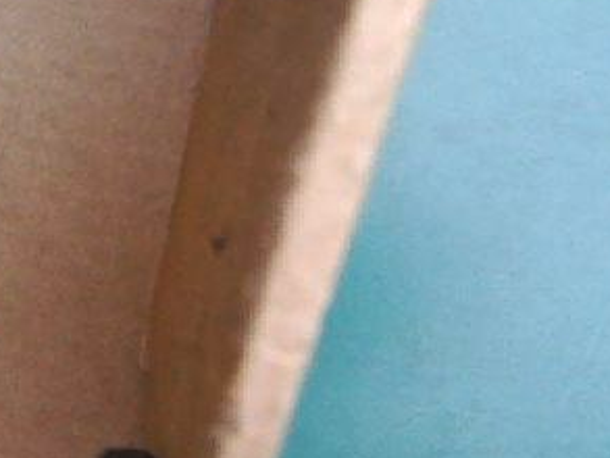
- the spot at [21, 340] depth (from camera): 17.8 centimeters
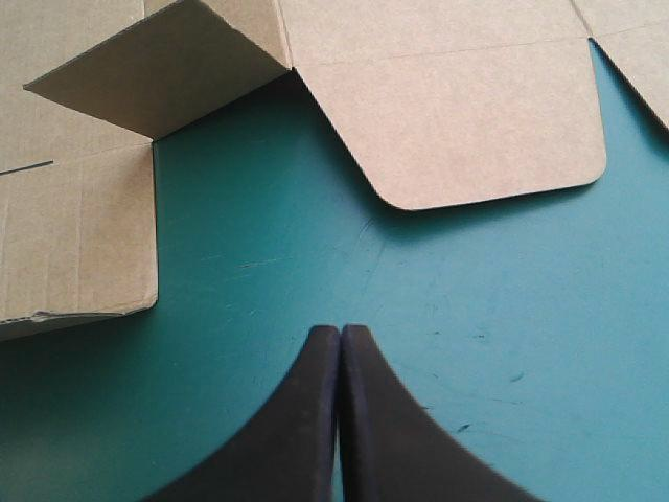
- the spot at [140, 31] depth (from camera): 20.2 centimeters
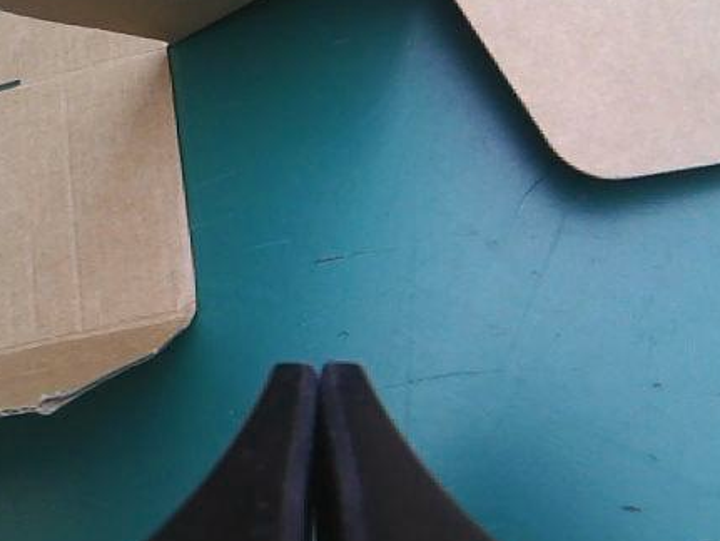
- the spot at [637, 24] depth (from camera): 22.9 centimeters
